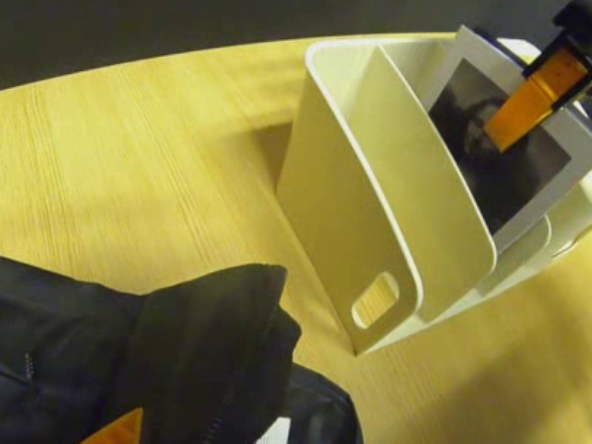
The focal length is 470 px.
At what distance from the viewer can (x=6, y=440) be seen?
0.806ft

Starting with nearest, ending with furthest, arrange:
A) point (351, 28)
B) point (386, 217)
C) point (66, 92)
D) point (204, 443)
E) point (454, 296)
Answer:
point (204, 443), point (386, 217), point (454, 296), point (66, 92), point (351, 28)

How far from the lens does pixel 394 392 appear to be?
15.78 inches

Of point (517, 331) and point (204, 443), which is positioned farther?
point (517, 331)

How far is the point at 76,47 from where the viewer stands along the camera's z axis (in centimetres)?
50.3

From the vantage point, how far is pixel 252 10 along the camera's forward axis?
0.576 metres

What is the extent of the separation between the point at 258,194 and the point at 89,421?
0.314 m

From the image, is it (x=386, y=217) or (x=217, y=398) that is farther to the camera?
(x=386, y=217)

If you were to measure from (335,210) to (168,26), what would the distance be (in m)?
0.366

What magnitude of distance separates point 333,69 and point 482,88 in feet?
0.441

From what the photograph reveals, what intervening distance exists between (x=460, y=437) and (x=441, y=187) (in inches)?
10.34

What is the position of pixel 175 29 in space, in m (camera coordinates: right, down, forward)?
(-0.142, -0.290, 0.553)

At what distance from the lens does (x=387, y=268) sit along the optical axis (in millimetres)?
337

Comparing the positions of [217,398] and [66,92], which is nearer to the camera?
[217,398]

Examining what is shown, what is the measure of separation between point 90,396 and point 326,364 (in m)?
0.207

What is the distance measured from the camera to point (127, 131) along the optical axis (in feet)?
1.696

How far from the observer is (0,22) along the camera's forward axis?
40.7cm

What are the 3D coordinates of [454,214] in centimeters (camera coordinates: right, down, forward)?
(13.4, -0.8, 37.3)

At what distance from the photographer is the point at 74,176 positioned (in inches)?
18.11

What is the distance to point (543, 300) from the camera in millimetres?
513

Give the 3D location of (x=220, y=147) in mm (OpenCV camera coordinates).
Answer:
(-85, -98, 531)

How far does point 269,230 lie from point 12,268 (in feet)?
0.833

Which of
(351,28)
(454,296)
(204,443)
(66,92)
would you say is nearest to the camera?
(204,443)
